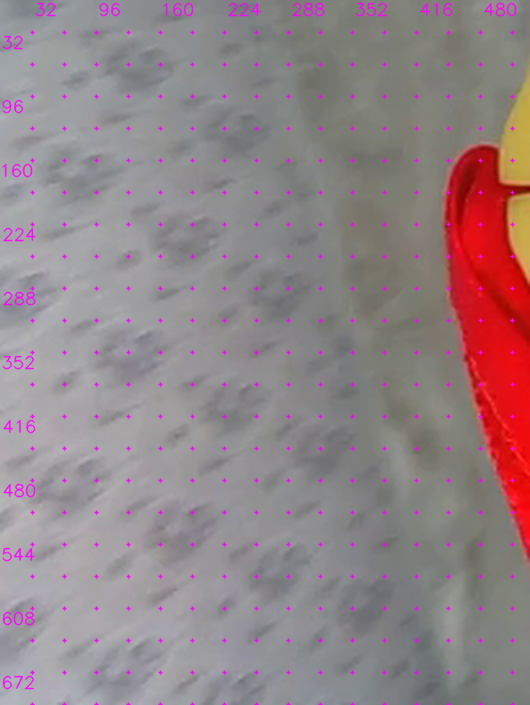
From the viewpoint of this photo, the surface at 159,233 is 64.1 cm away.
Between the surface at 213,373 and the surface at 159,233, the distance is 9.9 cm.
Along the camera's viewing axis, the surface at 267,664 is 69.8 cm out.
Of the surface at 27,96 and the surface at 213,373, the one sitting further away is the surface at 213,373.
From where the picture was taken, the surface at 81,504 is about 60.5 cm away.
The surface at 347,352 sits 73.6 cm from the camera.
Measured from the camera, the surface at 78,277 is 60.4 cm away.
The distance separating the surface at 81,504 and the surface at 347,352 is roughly 23.1 cm.
